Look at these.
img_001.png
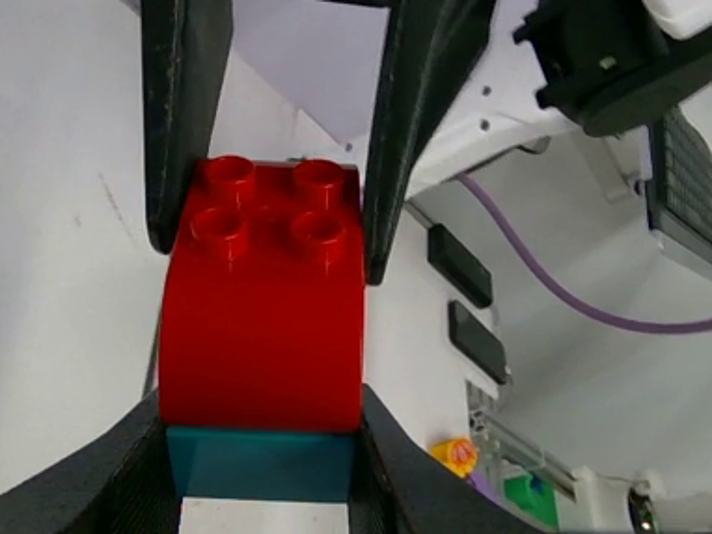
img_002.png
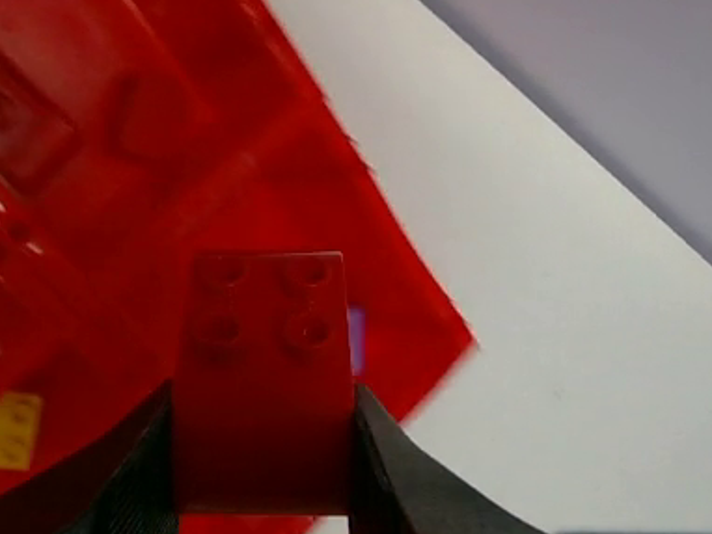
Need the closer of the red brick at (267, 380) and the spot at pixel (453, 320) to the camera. the red brick at (267, 380)
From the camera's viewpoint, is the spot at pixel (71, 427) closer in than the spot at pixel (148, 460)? nope
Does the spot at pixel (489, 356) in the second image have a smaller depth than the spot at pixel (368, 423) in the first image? nope
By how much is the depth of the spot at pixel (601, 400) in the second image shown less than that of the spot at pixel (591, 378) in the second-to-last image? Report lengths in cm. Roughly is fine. 99 cm
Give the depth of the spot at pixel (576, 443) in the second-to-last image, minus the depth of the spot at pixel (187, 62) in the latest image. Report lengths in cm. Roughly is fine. 134 cm
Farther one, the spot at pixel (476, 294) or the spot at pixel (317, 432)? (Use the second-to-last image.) the spot at pixel (476, 294)
